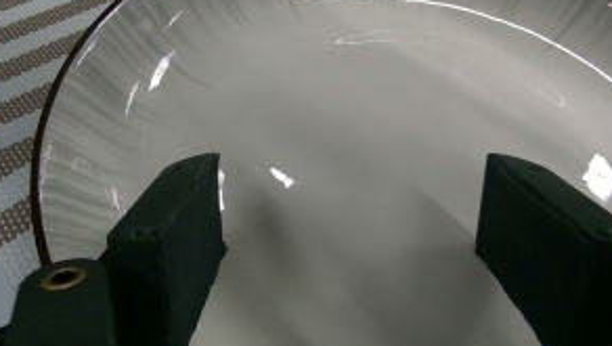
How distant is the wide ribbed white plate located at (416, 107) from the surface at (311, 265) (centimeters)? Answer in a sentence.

The direct distance between the surface at (311, 265) and the wide ribbed white plate located at (416, 107) works out to 6.2 cm.

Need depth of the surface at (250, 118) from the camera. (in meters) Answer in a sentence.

The surface at (250, 118) lies at roughly 0.137 m from the camera.

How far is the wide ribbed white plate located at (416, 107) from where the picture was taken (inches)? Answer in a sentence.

Measured from the camera, the wide ribbed white plate located at (416, 107) is 5.5 in away.

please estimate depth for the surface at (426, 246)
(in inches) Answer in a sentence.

In this image, the depth of the surface at (426, 246) is roughly 4.5 in.

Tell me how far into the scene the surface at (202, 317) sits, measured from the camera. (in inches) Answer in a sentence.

Seen from the camera, the surface at (202, 317) lies at a depth of 3.5 in.

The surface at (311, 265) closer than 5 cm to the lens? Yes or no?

no

